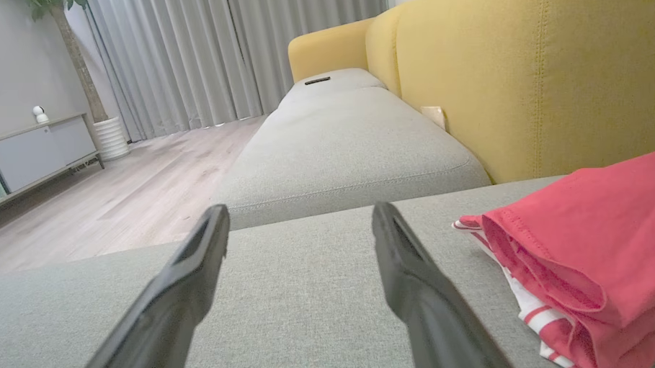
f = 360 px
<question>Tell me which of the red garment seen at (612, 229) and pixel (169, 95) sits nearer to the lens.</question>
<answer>The red garment seen at (612, 229).</answer>
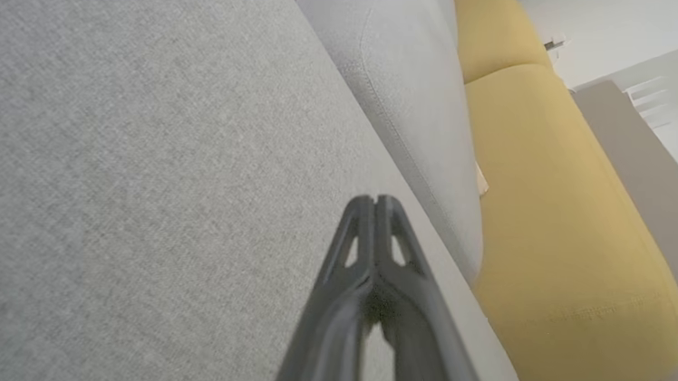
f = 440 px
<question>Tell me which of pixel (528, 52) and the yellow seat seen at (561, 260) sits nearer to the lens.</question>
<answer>The yellow seat seen at (561, 260).</answer>
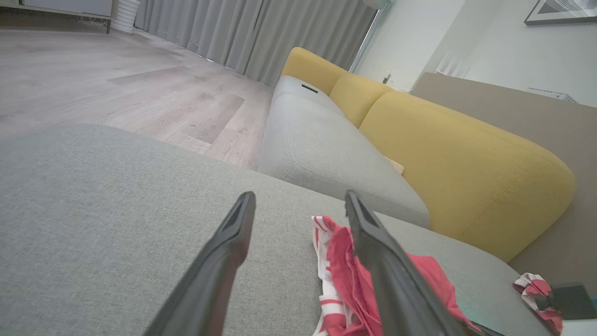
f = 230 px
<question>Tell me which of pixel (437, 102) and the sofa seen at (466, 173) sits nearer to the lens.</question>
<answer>The sofa seen at (466, 173).</answer>
